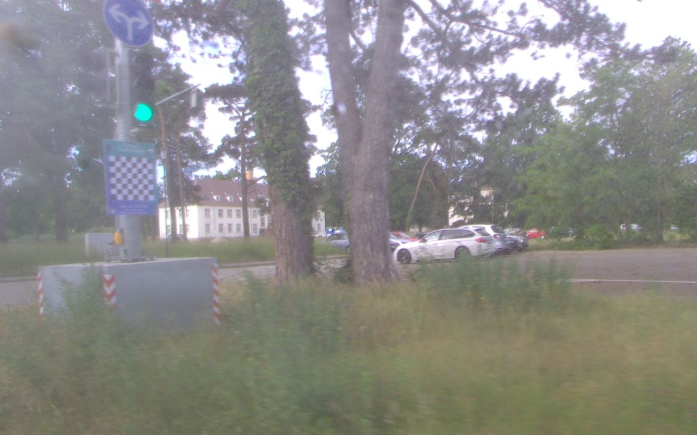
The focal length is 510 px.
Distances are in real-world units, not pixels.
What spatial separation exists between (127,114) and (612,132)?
24055 mm

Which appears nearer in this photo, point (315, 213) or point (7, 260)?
point (315, 213)

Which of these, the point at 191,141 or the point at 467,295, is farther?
the point at 191,141

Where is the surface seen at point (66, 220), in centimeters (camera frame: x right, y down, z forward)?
(-1808, 25, 3492)

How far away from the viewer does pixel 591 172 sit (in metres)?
25.2

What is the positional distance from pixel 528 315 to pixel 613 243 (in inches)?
901

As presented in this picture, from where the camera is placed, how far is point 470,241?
20993mm

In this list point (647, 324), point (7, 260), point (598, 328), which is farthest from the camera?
point (7, 260)

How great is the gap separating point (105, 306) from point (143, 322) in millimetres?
504

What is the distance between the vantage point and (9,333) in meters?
5.75

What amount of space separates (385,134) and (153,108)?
13.7 feet

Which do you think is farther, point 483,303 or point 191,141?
point 191,141

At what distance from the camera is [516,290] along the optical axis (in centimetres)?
620

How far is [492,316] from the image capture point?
5.87 meters

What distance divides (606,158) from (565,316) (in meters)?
24.7

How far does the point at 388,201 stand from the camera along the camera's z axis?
9352 mm

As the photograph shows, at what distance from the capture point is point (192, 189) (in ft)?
249

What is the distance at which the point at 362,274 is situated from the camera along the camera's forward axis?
8990 mm

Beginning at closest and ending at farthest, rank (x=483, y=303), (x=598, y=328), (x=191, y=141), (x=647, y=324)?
(x=647, y=324), (x=598, y=328), (x=483, y=303), (x=191, y=141)

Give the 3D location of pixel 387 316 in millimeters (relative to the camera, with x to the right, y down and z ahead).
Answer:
(489, 1194, 6334)

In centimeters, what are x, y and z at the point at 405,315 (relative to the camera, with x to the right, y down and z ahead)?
(70, 115, 620)

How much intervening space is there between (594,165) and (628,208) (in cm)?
282

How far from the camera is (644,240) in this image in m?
25.8
